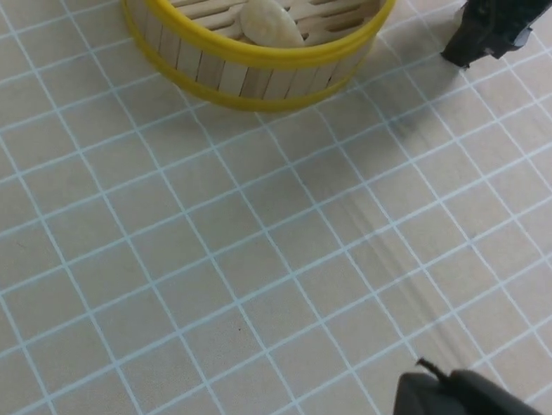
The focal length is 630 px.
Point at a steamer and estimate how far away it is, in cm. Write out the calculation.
Pixel: (258, 63)
Edge pixels: (145, 55), (365, 55)
Size in pixels = 365 - 145 = 220 px
Physical size: about 17.8 cm
Depth = focal length * physical size / size in pixels = 630 * 17.8 / 220 = 51.0 cm
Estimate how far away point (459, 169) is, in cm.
54.0
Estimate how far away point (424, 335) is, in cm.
47.4
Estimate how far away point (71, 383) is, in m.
0.416
